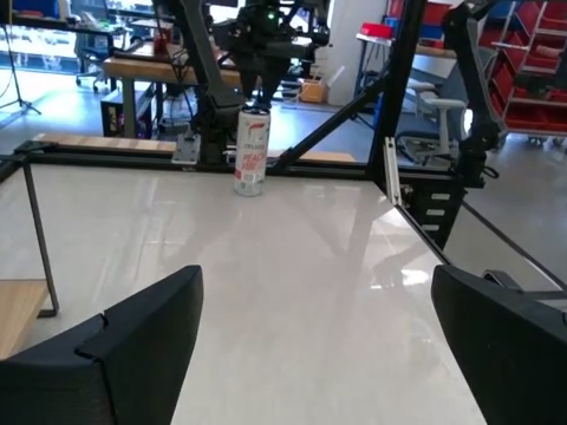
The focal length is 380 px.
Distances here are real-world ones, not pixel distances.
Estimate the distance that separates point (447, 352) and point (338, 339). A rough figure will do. 13 centimetres
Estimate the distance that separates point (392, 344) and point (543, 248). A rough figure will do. 254 centimetres
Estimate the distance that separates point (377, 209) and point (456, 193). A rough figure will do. 35 centimetres
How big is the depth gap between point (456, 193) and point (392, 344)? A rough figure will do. 56 centimetres
